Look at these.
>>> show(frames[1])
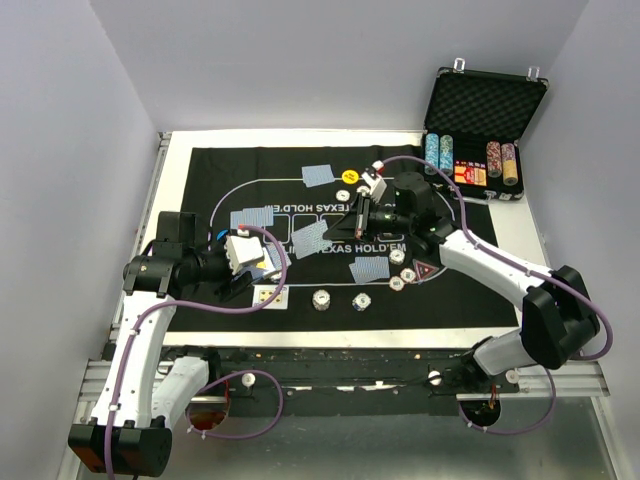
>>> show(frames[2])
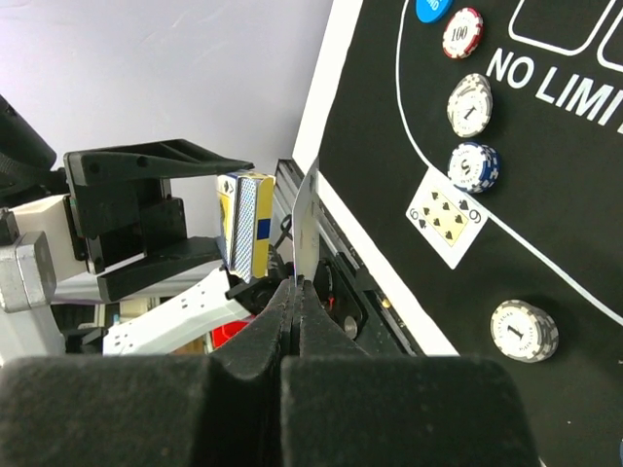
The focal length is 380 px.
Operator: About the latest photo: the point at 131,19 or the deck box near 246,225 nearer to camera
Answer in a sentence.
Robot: Between the point at 131,19 and the deck box near 246,225, the one that comes first in depth is the deck box near 246,225.
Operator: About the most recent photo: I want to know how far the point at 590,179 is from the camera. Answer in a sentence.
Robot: The point at 590,179 lies at roughly 250 mm from the camera.
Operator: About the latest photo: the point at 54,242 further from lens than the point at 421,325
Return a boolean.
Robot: false
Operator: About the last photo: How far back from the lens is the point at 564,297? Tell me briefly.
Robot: The point at 564,297 sits 266 mm from the camera.
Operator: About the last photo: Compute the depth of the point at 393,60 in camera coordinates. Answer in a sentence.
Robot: Looking through the camera, the point at 393,60 is about 434 mm away.
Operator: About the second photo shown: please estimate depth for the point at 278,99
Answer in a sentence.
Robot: From the lens, the point at 278,99 is about 674 mm away.
